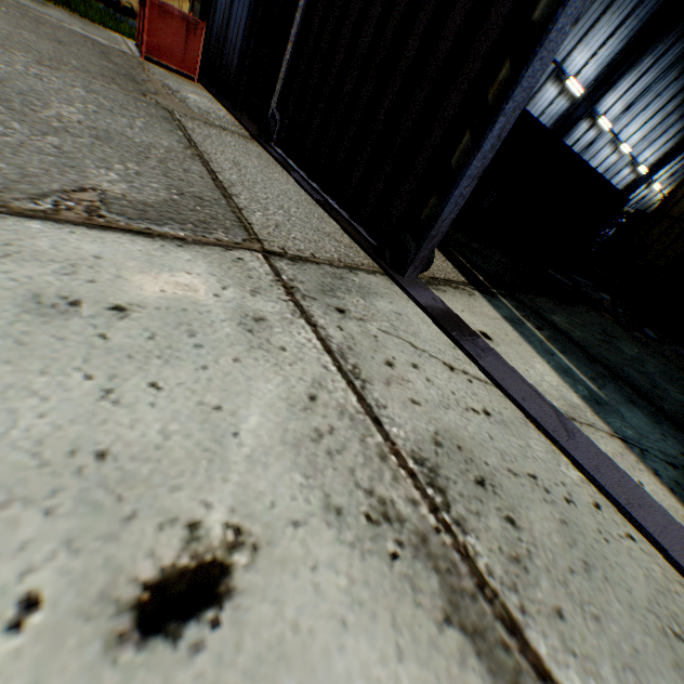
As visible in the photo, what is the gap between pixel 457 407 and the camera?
2.46 m

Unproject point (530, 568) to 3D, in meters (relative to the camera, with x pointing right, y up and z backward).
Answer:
(0.90, -1.08, -1.66)

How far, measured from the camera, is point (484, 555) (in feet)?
5.26

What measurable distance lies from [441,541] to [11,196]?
3142 mm

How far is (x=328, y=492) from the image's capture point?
151 cm

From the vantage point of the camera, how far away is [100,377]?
4.83ft

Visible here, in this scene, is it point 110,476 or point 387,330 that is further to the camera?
point 387,330

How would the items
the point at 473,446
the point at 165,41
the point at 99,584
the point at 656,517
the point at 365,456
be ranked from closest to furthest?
1. the point at 99,584
2. the point at 365,456
3. the point at 473,446
4. the point at 656,517
5. the point at 165,41

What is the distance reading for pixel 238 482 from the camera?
1379 mm

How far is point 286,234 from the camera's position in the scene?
11.7 feet

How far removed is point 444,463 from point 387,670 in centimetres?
102

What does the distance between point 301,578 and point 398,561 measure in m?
0.43

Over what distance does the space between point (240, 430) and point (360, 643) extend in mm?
896

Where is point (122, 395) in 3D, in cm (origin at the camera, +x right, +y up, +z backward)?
(-92, -23, -145)

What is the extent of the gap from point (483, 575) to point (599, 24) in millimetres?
21630

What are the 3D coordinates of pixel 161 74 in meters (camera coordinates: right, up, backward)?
(-3.99, 5.93, -7.66)

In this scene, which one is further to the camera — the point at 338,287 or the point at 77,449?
the point at 338,287

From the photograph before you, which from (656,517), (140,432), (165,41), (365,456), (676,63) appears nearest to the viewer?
(140,432)

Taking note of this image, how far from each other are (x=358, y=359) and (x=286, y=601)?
1.48 meters

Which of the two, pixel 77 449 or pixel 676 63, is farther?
pixel 676 63

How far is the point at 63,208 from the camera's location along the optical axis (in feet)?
7.49

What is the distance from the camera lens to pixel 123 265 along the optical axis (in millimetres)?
2098

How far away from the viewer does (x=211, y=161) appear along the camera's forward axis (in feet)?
14.4
